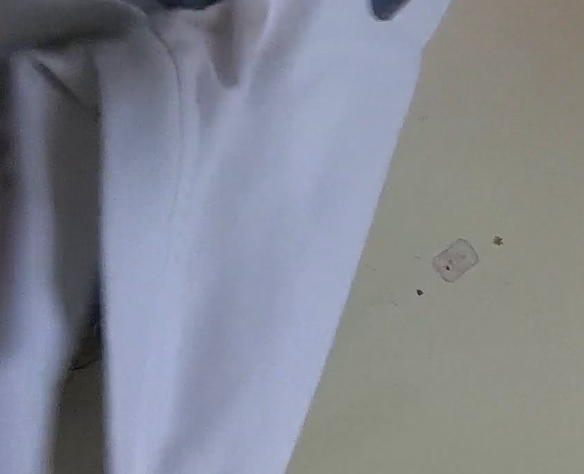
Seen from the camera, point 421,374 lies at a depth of 0.391 m.
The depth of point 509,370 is 0.388 m.
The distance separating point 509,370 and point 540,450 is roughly 0.083 m.
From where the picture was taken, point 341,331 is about 0.398 m away.
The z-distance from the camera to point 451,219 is 0.405 m.
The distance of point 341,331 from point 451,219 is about 0.125 m.
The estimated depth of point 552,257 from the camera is 0.396 m.
